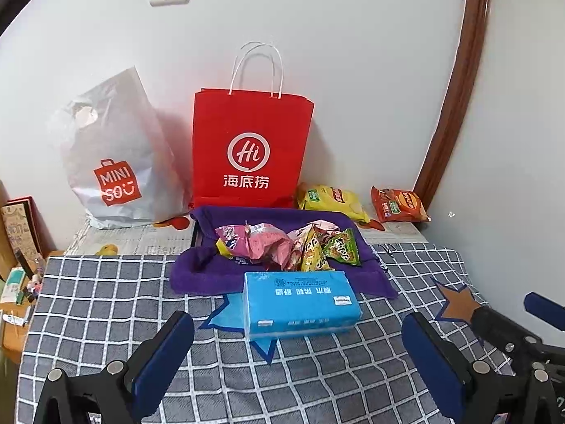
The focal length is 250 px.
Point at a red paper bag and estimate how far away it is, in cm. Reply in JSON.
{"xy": [248, 150], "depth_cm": 46.8}
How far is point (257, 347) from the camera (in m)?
0.318
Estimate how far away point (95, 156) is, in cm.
32.8
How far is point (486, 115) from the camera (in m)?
0.492
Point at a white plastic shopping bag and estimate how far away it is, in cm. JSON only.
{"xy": [115, 163], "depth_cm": 35.4}
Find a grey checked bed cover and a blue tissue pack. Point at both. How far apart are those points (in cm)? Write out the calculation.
Grey checked bed cover: at (262, 400), depth ~ 25.5 cm
Blue tissue pack: at (303, 306), depth ~ 32.1 cm
Gap across the image ~ 11.6 cm
Depth gap = 32.1 - 25.5 = 6.6 cm
Total distance = sqrt(gap across the image**2 + depth gap**2) = sqrt(11.6**2 + 6.6**2) = 13.3 cm
